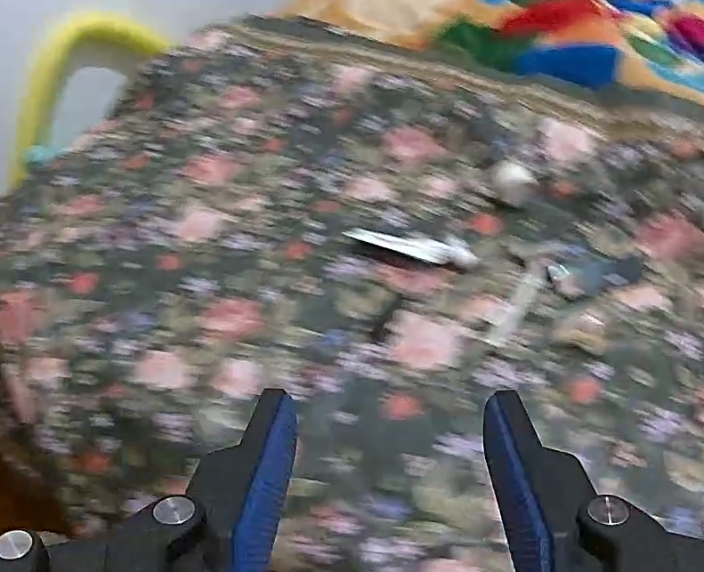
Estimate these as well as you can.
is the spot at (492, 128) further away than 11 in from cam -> Yes
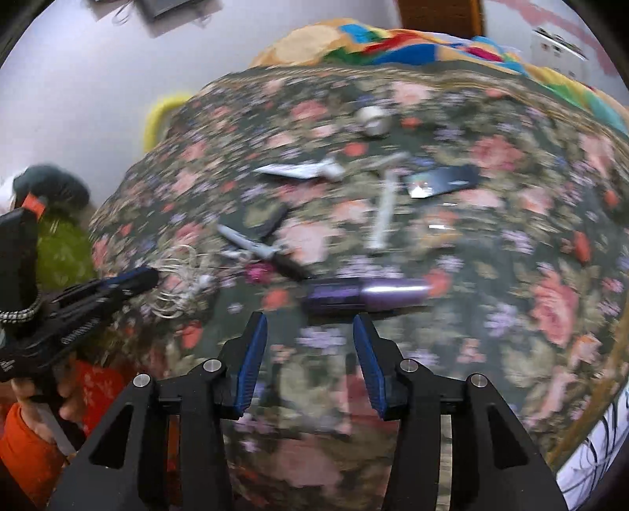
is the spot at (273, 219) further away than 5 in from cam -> Yes
